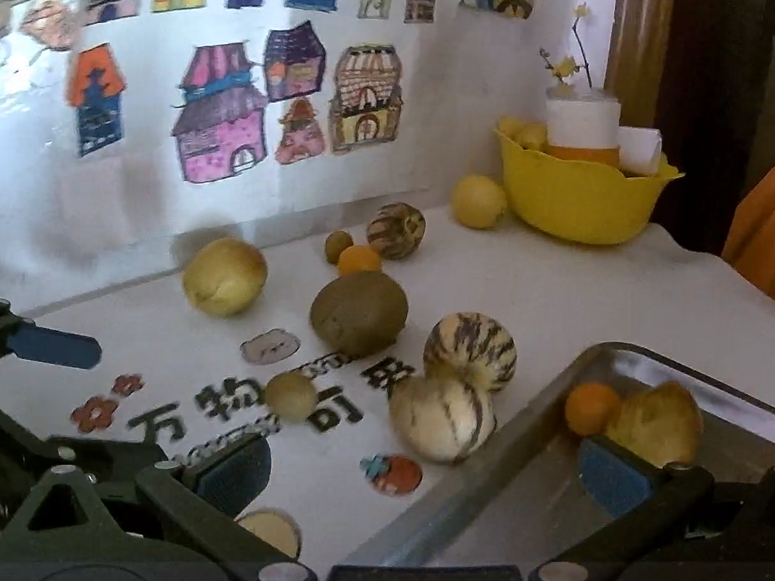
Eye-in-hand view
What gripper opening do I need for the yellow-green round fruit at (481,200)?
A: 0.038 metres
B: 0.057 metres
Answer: B: 0.057 metres
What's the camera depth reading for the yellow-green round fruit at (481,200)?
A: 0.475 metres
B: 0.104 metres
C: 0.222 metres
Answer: A: 0.475 metres
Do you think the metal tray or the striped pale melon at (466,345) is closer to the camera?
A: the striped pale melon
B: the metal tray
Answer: B: the metal tray
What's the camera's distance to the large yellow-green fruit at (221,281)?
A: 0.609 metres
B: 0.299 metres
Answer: B: 0.299 metres
